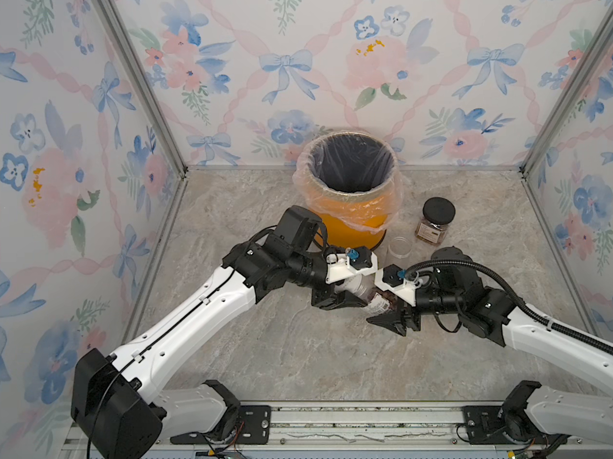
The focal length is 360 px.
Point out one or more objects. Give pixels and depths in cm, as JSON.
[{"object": "labelled flower tea jar", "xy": [439, 210], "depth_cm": 99.2}, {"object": "aluminium base rail", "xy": [442, 438], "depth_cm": 74.7}, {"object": "clear plastic bin liner", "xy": [337, 174], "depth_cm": 102.9}]
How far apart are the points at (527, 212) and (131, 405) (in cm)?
112.0
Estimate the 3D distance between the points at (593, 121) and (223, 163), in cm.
111.6
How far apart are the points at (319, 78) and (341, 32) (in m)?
0.14
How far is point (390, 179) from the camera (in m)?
0.85
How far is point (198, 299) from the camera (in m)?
0.48
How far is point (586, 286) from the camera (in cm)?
99.5
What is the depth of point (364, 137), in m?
0.95
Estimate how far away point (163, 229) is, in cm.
113.5
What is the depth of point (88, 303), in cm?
80.4
